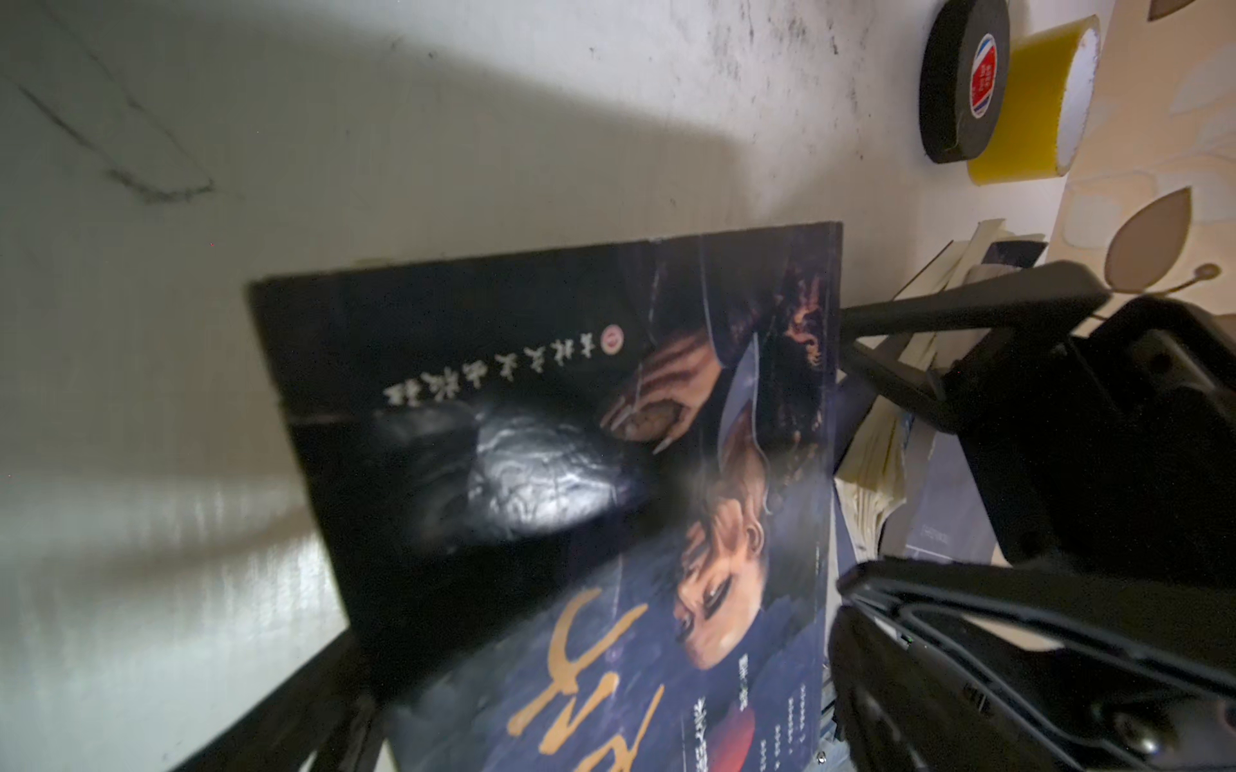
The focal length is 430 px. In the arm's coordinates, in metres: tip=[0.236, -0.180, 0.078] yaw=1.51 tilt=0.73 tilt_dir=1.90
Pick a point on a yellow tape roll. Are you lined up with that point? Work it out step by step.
Yellow tape roll: at (1053, 62)
Going straight down, the gripper lands at: (609, 622)
Offset right in the picture: about 0.360 m
Offset up in the picture: about 0.198 m
Picture right, in the arm's axes = (cos(yaw), sin(yaw)) = (cos(1.51), sin(1.51)) = (0.061, 0.998)
Picture up, in the arm's axes = (-sin(yaw), cos(yaw)) = (-0.998, 0.061)
Move = offset right * picture right + offset up * picture up = 0.360 * (0.061, 0.998) + 0.198 * (-0.998, 0.061) = (-0.176, 0.371) m
New position = tip + move = (0.236, -0.180) + (-0.176, 0.371) = (0.060, 0.191) m
Length of the move = sqrt((-0.176)^2 + 0.371^2) = 0.411 m
Lined up (within 0.02 m)? 0.411 >= 0.02, so no
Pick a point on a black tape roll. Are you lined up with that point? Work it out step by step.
Black tape roll: at (963, 78)
Going straight down, the gripper lands at: (609, 622)
Offset right in the picture: about 0.282 m
Offset up in the picture: about 0.178 m
Picture right, in the arm's axes = (cos(yaw), sin(yaw)) = (cos(1.51), sin(1.51)) = (0.061, 0.998)
Picture up, in the arm's axes = (-sin(yaw), cos(yaw)) = (-0.998, 0.061)
Move = offset right * picture right + offset up * picture up = 0.282 * (0.061, 0.998) + 0.178 * (-0.998, 0.061) = (-0.160, 0.292) m
New position = tip + move = (0.236, -0.180) + (-0.160, 0.292) = (0.076, 0.112) m
Length of the move = sqrt((-0.160)^2 + 0.292^2) = 0.333 m
Lined up (within 0.02 m)? 0.333 >= 0.02, so no
